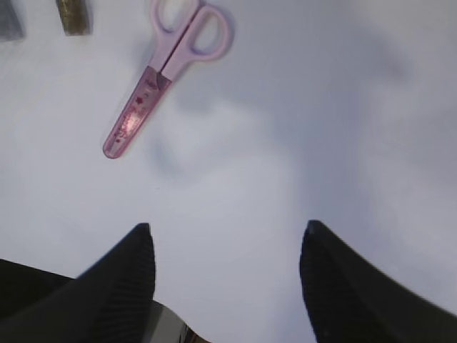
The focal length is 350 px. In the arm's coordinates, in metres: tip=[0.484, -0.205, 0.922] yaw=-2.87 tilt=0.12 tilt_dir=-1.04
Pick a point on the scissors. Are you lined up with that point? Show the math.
Scissors: pixel (175, 51)
Where the gripper would land: (228, 137)
Offset right in the image ≈ -0.034 m
Offset up in the image ≈ 0.057 m
Image right, in the arm's axes = (cos(yaw), sin(yaw)) = (cos(-2.87), sin(-2.87)) = (-0.963, -0.268)
Image up, in the arm's axes = (-sin(yaw), cos(yaw)) = (0.268, -0.963)
Move = offset right × image right + offset up × image up = -0.034 × (-0.963, -0.268) + 0.057 × (0.268, -0.963) = (0.048, -0.046) m
Target = tip + move = (0.484, -0.205) + (0.048, -0.046) = (0.532, -0.251) m
Length of the move = √(0.048² + (-0.046)²) = 0.066 m
Lined up (within 0.02 m)? 0.066 ≥ 0.02, so no
